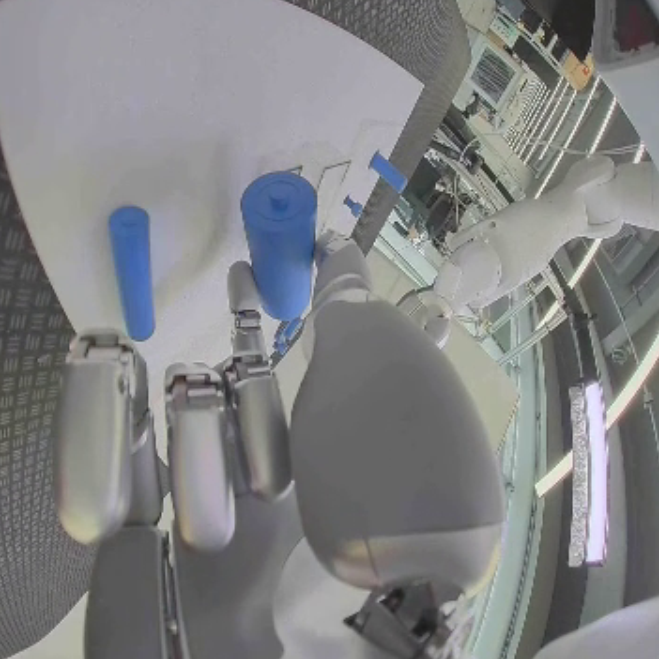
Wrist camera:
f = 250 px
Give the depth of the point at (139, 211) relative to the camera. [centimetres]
6.8 centimetres
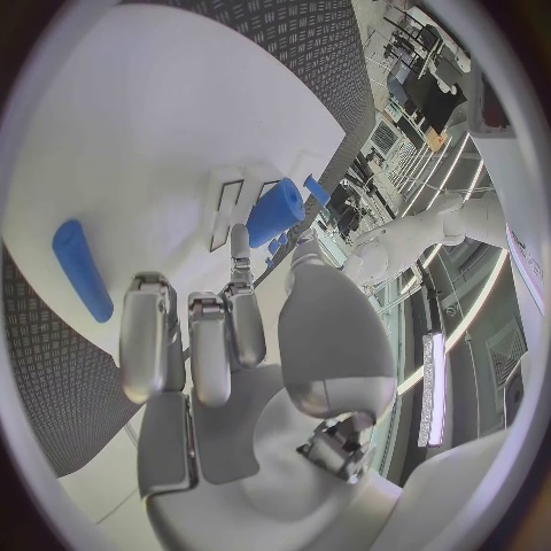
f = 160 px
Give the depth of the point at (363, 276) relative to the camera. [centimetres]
31.9 centimetres
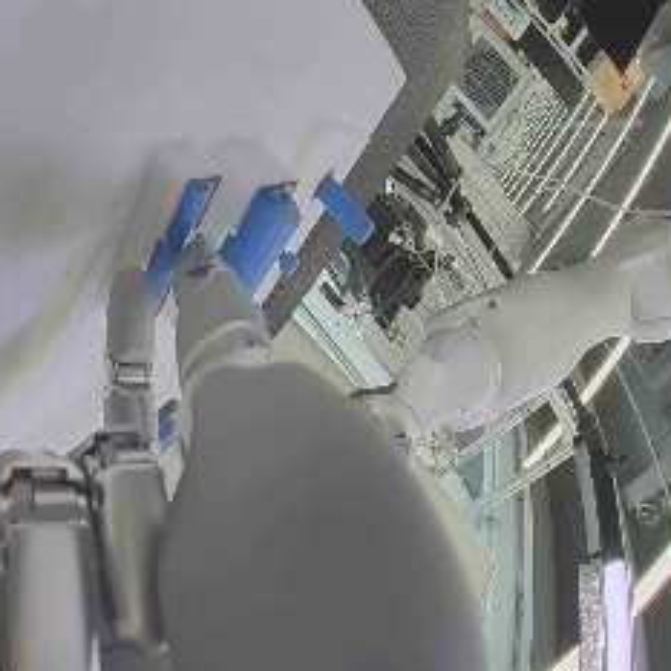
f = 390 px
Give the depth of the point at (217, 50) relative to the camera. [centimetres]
9.7 centimetres
